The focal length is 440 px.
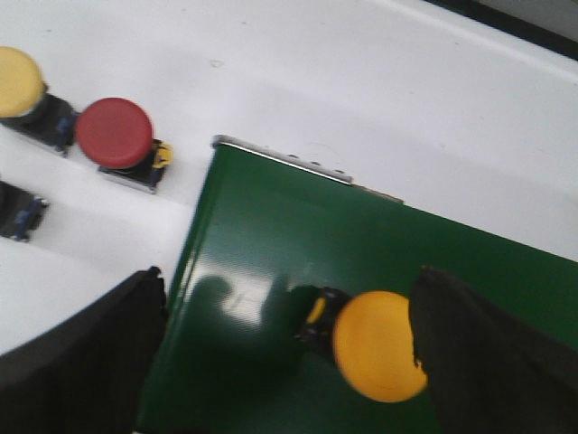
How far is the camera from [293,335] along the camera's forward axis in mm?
235

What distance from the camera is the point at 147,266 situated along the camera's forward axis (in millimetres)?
295

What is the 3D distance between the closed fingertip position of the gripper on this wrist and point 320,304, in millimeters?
112

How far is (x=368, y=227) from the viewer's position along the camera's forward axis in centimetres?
25.4

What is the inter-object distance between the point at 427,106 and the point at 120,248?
9.98 inches

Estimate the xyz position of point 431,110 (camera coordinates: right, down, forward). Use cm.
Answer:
(11.3, -7.0, 35.6)

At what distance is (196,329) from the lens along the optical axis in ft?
0.746

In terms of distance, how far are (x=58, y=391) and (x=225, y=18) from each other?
32.3cm

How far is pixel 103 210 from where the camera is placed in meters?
0.297

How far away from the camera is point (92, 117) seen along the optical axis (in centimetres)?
23.3

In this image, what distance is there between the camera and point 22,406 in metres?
0.056

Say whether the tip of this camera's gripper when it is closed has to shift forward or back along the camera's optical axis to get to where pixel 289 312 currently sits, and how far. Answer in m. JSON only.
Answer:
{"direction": "forward", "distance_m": 0.121}

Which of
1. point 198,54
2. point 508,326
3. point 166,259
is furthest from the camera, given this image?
point 198,54

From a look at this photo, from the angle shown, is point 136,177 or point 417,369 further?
point 136,177

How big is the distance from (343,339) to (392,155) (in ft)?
0.642

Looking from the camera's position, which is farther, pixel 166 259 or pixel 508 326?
pixel 166 259

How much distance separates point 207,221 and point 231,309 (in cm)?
4.8

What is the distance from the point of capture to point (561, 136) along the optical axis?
0.374 meters

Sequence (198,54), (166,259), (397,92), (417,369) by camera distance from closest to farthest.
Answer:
(417,369) → (166,259) → (198,54) → (397,92)

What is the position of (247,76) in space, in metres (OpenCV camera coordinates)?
(-0.032, -0.092, 0.334)

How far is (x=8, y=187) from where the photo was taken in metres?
0.253

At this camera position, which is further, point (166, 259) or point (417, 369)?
point (166, 259)

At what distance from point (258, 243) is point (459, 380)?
0.522 feet

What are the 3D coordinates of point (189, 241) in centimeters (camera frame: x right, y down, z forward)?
(-5.4, 2.3, 23.8)

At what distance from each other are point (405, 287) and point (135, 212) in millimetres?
181

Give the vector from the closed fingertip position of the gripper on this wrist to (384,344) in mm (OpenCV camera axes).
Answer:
(37, 23, 56)

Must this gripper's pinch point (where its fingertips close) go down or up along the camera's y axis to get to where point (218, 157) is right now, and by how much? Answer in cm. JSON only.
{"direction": "up", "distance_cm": 5.6}
